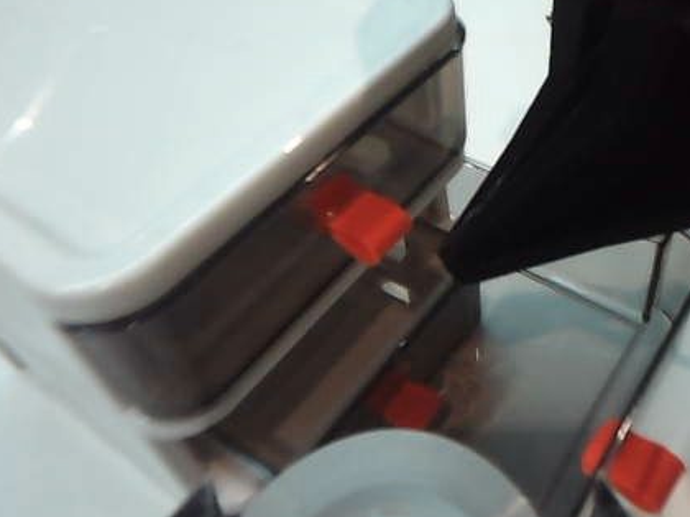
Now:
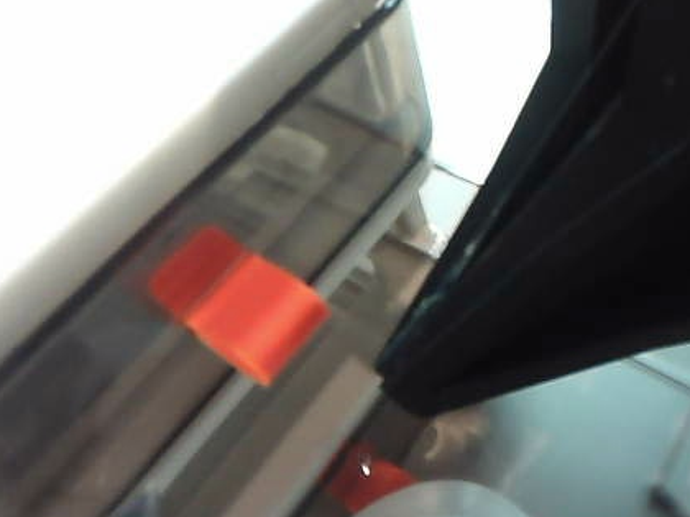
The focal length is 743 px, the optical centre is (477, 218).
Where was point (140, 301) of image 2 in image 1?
[305, 209]
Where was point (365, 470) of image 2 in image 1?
[397, 387]
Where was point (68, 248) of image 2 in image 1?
[286, 164]
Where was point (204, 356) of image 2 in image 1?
[327, 257]
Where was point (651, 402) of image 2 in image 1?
[606, 360]
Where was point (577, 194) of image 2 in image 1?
[563, 153]
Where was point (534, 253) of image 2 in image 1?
[538, 188]
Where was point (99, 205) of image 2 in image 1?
[302, 144]
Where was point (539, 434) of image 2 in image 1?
[522, 380]
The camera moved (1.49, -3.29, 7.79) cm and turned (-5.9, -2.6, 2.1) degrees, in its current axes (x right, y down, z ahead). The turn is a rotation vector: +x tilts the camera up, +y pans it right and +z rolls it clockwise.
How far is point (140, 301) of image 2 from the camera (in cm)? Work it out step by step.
In image 1: (305, 209)
Lens distortion: small
With the camera's turn undone = (305, 209) rotated by (5.9, 2.6, -2.1) degrees = (338, 138)
Parallax in x = 338 − 140 = 198 px
Pixels from centre = 338 − 477 = -139 px
Depth = (focal length × move right − pixels from centre × move ahead) / parallax = (743 × 1.49 − (-139) × 7.79) / 198 = (1107.07 − (-1082.81)) / 198 = 2189.88 / 198 = 11.1 cm
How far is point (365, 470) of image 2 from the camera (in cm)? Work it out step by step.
In image 1: (397, 387)
Lens distortion: small
With the camera's turn undone = (397, 387) rotated by (5.9, 2.6, -2.1) degrees = (437, 310)
Parallax in y = 310 − 470 = -160 px
Pixels from centre = 310 − 218 = 92 px
Depth = (focal length × move down − pixels from centre × move ahead) / parallax = (743 × (-3.29) − 92 × 7.79) / (-160) = (-2444.47 − 716.68) / (-160) = -3161.15 / (-160) = 19.8 cm
